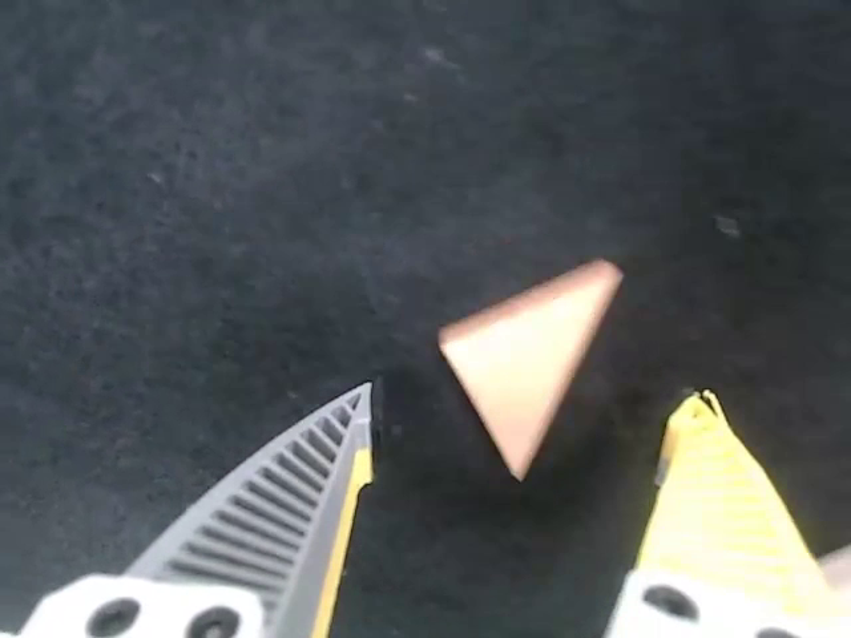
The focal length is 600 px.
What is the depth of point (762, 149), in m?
0.110
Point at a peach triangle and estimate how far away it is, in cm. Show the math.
Position in the image: (529, 356)
Edge pixels: (461, 320), (573, 375)
Apparent size = √((573 − 461)² + (375 − 320)²) = 125 px
True size ≈ 2.6 cm
Distance from the camera = focal length × true size / apparent size = 600 × 2.6 / 125 = 12.5 cm
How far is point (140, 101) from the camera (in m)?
0.105
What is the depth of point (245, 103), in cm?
10.5
